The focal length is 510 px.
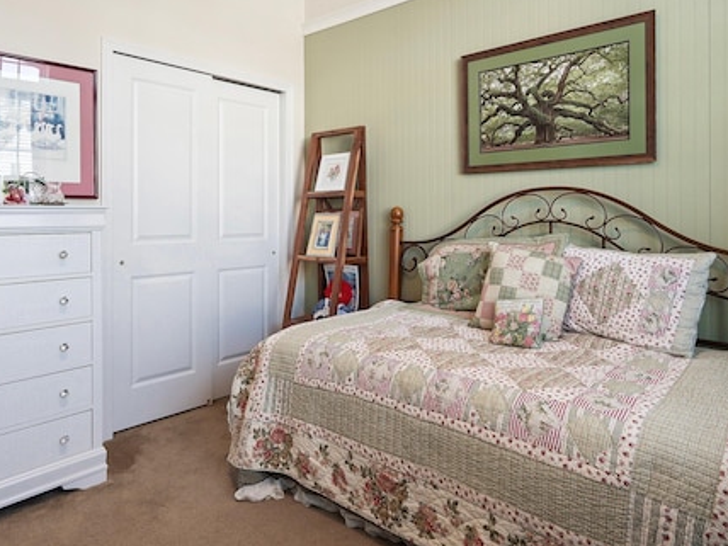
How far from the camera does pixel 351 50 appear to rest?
3222 mm

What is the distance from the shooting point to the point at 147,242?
2783mm

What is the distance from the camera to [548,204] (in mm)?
2492

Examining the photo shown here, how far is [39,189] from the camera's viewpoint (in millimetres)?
2152

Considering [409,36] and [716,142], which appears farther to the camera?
[409,36]

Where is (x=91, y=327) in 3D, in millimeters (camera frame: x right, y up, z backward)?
(-1149, -225, -2135)

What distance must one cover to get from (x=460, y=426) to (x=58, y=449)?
163 centimetres

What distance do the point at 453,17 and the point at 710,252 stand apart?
1749mm

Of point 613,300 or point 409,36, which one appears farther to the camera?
point 409,36

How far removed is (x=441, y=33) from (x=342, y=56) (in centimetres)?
76

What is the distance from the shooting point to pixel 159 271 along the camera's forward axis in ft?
9.35

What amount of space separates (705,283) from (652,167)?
0.59 m

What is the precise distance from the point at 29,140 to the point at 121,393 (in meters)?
1.36

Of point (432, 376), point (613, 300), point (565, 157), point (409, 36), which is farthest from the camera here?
point (409, 36)

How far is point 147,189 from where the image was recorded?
9.03ft

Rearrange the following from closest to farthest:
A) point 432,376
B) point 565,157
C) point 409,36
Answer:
point 432,376 < point 565,157 < point 409,36

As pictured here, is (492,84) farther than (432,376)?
Yes

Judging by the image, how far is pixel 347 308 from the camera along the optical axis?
318cm

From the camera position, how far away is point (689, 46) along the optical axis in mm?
2044

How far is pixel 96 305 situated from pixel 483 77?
85.5 inches

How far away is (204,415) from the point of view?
2.97 meters

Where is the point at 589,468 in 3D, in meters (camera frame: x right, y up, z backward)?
(0.55, -0.47, -1.27)

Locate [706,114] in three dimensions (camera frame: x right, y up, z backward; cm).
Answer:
(139, 64, -203)
